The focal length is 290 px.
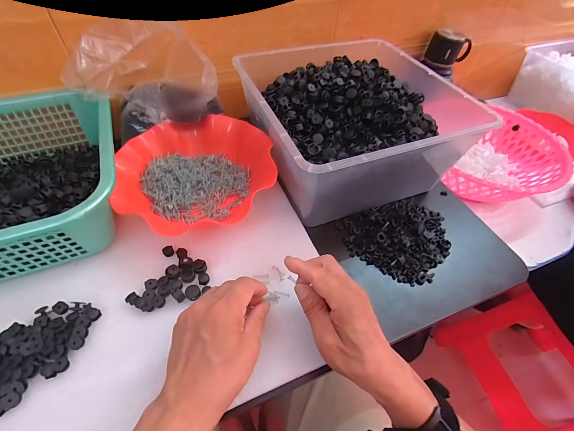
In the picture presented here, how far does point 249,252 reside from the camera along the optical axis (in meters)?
0.389

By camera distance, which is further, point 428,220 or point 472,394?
point 472,394

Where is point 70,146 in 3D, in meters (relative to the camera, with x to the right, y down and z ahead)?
(-0.368, -0.117, 0.498)

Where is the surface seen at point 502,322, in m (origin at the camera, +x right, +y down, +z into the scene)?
(0.654, 0.324, 0.887)

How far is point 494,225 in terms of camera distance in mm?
603

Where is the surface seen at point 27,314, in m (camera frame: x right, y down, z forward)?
(-0.286, 0.109, 0.321)

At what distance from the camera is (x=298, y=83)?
0.455 m

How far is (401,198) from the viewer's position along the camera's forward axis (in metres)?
0.475

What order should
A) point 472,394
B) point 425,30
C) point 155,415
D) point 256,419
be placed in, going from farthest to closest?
point 472,394 > point 256,419 > point 425,30 > point 155,415

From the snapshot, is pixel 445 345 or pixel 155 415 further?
pixel 445 345

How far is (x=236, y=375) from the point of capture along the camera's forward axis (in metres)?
0.242

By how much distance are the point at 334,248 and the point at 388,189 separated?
0.401 feet

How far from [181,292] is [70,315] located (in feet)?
0.387

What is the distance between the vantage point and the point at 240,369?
0.809 ft

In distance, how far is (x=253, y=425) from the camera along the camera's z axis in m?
0.745

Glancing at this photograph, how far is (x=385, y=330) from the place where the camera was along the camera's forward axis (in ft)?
1.170

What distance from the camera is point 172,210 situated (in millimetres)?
416

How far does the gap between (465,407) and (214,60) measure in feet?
4.292

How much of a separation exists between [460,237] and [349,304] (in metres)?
0.262

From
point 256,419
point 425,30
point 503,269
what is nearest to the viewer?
point 503,269

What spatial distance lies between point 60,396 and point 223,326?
19.0cm

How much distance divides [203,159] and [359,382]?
38.5 centimetres

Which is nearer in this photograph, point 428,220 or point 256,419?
point 428,220
